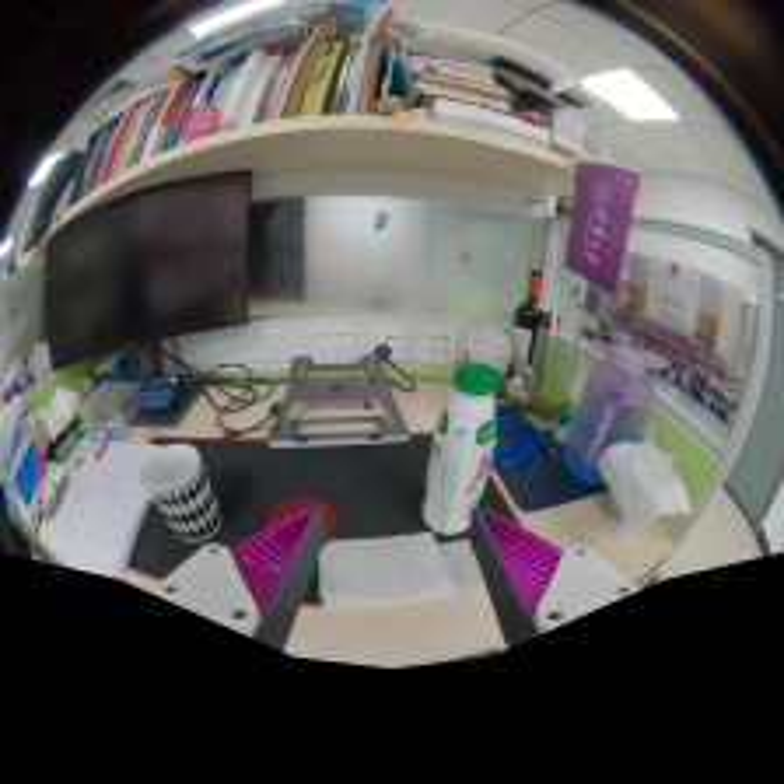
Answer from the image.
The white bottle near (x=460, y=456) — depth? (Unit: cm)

26.9

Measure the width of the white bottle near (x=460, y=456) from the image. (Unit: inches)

2.4

